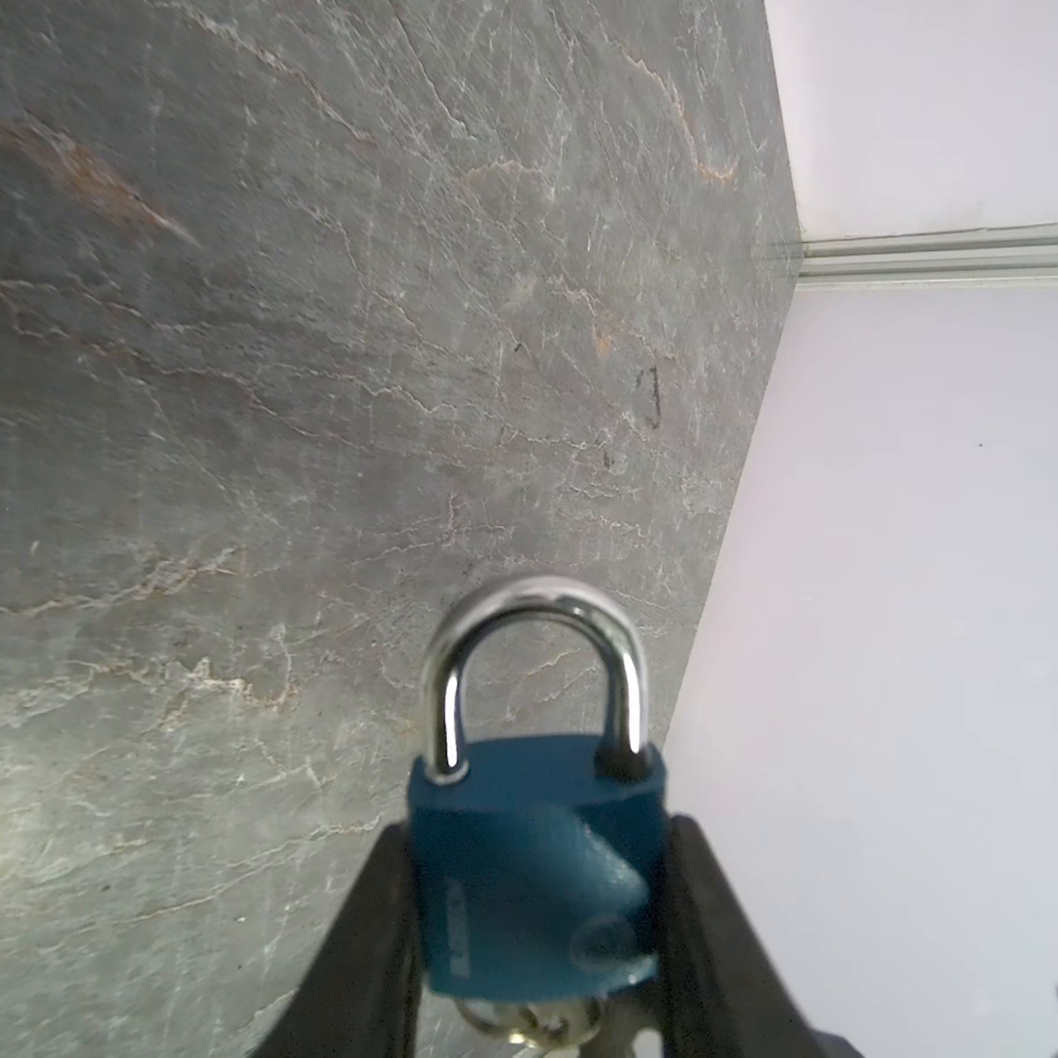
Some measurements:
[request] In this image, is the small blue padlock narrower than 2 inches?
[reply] Yes
